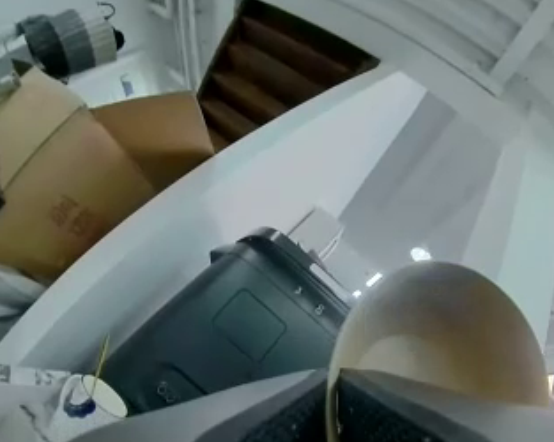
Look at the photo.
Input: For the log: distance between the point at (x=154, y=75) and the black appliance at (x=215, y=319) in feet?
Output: 12.0
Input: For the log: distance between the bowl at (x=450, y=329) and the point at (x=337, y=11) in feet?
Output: 6.5
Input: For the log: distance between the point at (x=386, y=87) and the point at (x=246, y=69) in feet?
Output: 4.3
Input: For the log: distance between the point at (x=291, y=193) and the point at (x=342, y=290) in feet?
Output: 2.7
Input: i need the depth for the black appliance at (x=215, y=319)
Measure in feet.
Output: 2.1
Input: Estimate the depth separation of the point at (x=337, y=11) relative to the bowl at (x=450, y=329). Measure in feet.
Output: 4.5
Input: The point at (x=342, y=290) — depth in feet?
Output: 2.2
